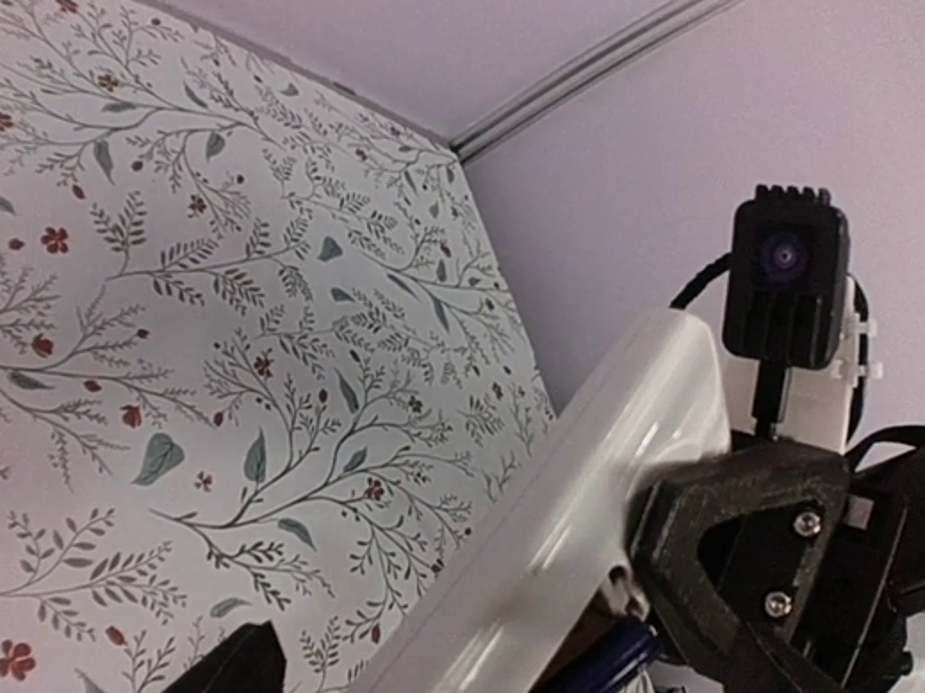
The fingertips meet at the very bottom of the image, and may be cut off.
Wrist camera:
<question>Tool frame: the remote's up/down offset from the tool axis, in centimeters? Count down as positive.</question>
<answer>-2.3</answer>
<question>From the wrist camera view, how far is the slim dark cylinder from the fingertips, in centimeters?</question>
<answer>2.1</answer>
